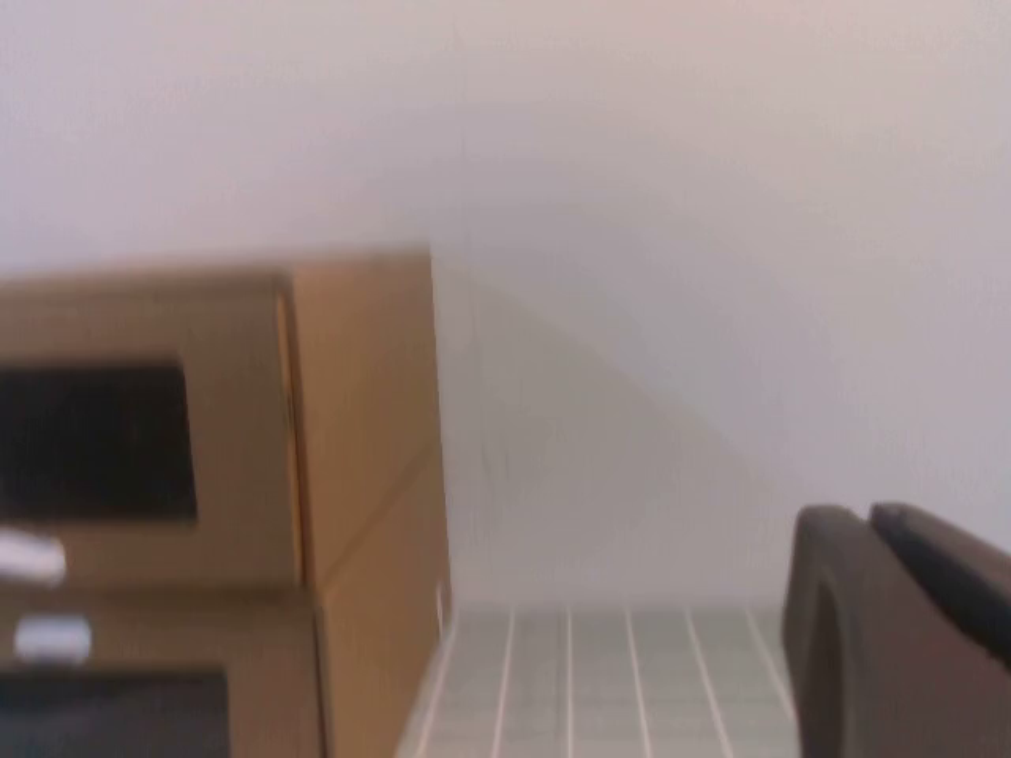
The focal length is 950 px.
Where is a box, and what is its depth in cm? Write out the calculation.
Position in the image: (212, 430)
Endpoints: (209, 271), (224, 587)
Span in the image = sqrt((224 - 209)^2 + (587 - 271)^2) = 316 px
Real span ≈ 14.8 cm
Distance from the camera = focal length * real span / span in the image = 950 * 14.8 / 316 = 44.5 cm
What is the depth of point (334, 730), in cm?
47.2
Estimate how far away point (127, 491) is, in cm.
45.0
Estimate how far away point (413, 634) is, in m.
0.660
